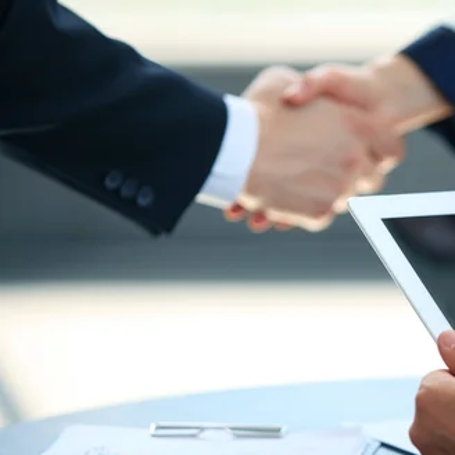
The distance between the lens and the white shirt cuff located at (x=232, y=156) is 182.3 centimetres.
